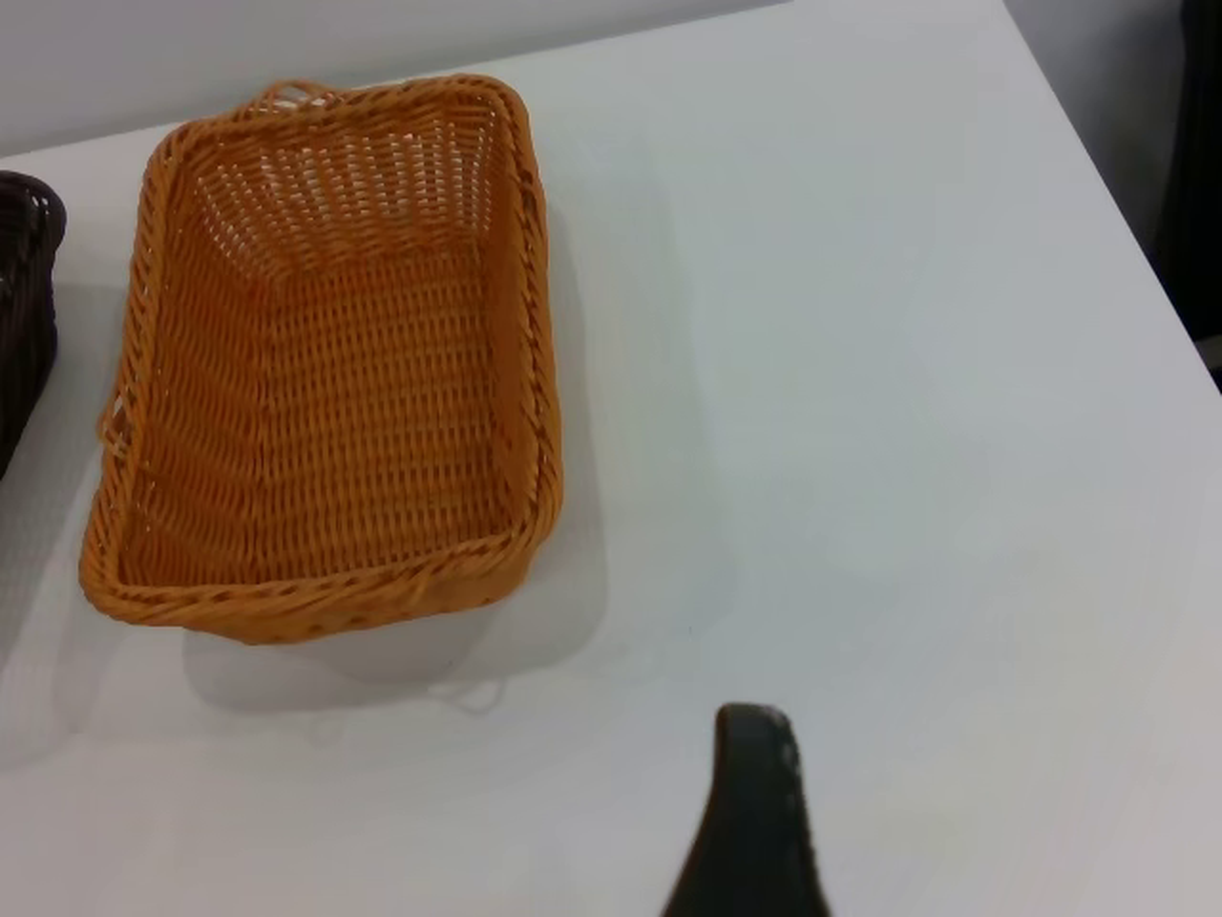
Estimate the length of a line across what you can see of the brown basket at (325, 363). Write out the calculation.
Actual size: about 19.7 cm
Opposite edges: (119, 370), (552, 351)
Apparent size = sqrt((552 - 119)^2 + (370 - 351)^2) = 433 px
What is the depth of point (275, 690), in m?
0.518
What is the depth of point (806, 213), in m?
0.630
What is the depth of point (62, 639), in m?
0.545
